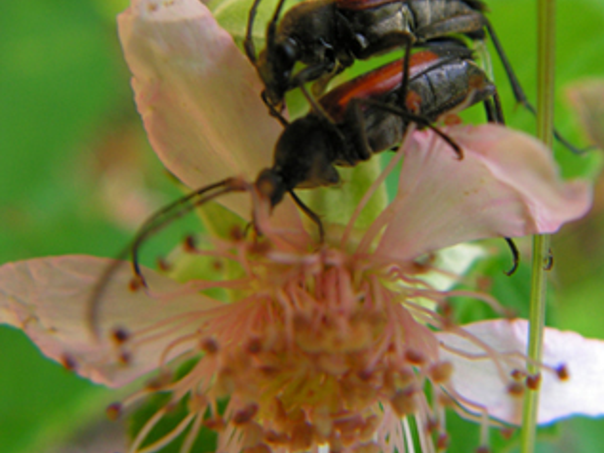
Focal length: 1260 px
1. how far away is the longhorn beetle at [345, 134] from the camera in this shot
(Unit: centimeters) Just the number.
4.4
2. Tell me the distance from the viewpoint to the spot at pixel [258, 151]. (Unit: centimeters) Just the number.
4.7
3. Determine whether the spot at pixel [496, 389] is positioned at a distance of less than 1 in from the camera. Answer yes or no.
no
